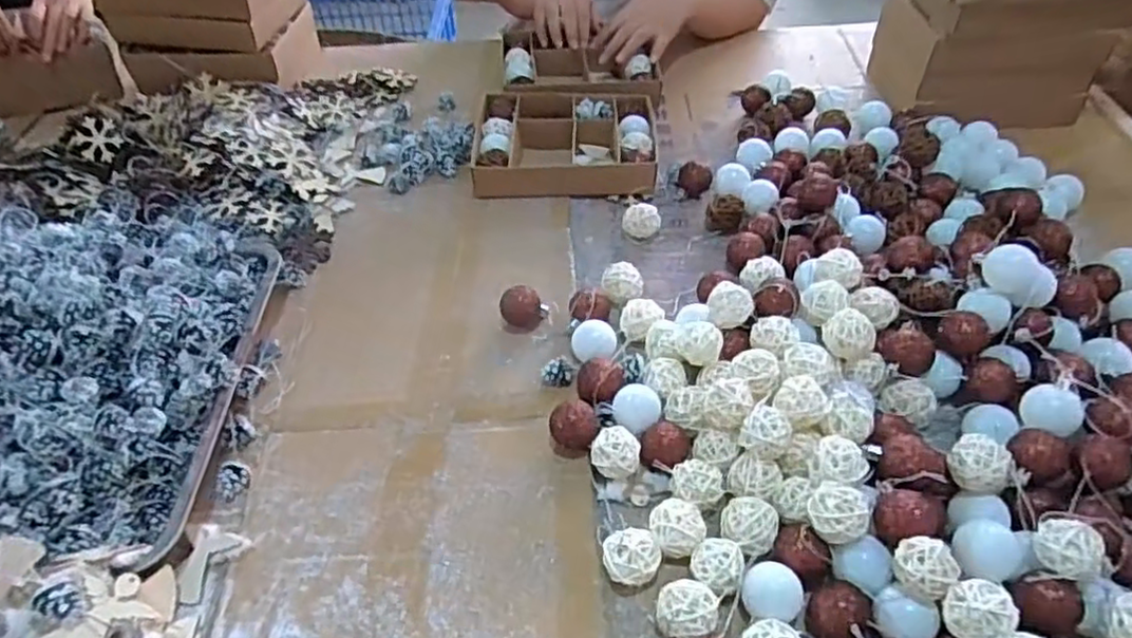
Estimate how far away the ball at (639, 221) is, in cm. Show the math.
Opposite edges: (621, 221), (661, 221)
Physical size ~ 4.3 cm
Apparent size = 661 - 621 = 40 px
Focal length ~ 720 px
Distance from the camera = focal length * physical size / apparent size = 720 * 4.3 / 40 = 77.4 cm
